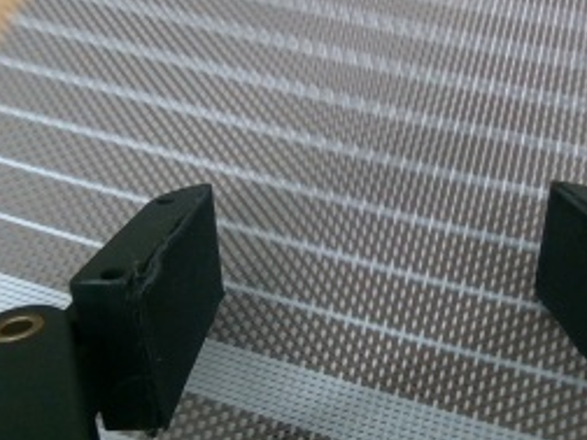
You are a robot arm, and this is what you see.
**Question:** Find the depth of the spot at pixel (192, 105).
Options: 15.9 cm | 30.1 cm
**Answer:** 15.9 cm

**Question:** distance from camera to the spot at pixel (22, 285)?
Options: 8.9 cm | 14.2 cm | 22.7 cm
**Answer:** 14.2 cm

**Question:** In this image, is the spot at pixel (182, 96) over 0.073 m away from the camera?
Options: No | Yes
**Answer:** Yes

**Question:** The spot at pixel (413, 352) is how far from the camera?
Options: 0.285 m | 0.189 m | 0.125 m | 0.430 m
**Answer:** 0.125 m

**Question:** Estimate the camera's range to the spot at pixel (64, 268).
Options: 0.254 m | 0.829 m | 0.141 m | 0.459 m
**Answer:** 0.141 m

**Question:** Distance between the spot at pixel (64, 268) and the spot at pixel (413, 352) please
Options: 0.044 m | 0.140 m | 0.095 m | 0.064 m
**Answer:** 0.095 m

